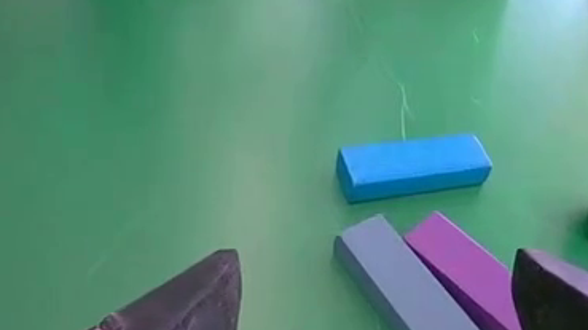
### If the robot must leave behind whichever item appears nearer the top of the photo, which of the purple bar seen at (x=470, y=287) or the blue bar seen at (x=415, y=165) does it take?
The purple bar.

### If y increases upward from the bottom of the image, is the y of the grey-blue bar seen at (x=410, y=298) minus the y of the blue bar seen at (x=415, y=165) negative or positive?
Negative.

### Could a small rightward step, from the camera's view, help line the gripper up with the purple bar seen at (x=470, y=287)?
Yes.

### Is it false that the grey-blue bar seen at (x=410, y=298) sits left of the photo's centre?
Yes.

